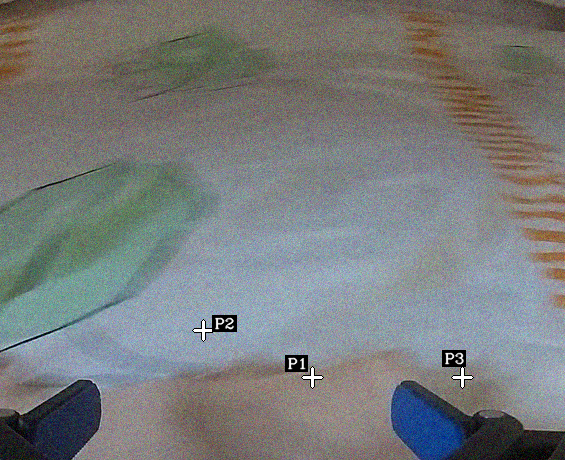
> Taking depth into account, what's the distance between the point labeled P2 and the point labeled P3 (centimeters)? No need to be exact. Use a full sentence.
Measured point to point, the point labeled P2 and the point labeled P3 are 15 cm apart.
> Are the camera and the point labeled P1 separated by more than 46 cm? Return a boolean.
False
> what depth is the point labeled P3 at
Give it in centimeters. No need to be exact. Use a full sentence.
The point labeled P3 appears at a camera distance of 23 cm.
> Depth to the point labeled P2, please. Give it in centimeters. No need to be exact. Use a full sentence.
The point labeled P2 appears at a camera distance of 26 cm.
